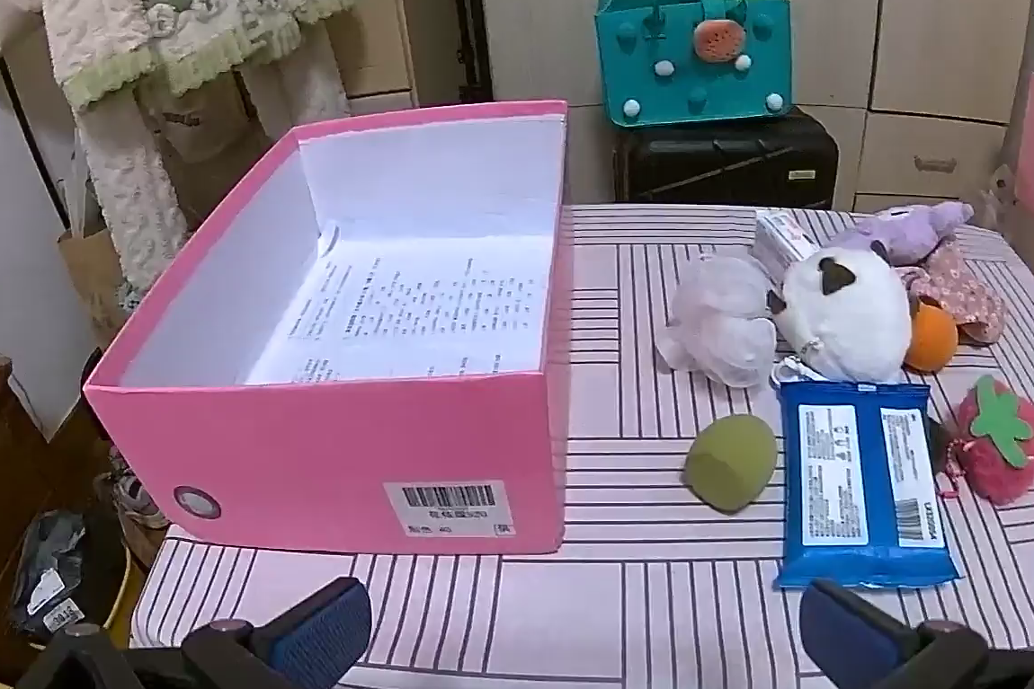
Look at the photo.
With x set to the orange ball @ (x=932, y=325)'s center column, would img[:, :x] contain the green sponge's center? -> yes
Pulling a string tight with the orange ball as the anchor and the green sponge as the far end, which way does it stretch in the image, left or right? -> left
Which of the green sponge or the blue wipes pack would throw a shadow covering more area if both stood equally far from a single light? -> the blue wipes pack
If you swept your eyes down from the top edge of the picture, which of the white plush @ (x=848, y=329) or the blue wipes pack would you come to first? -> the white plush
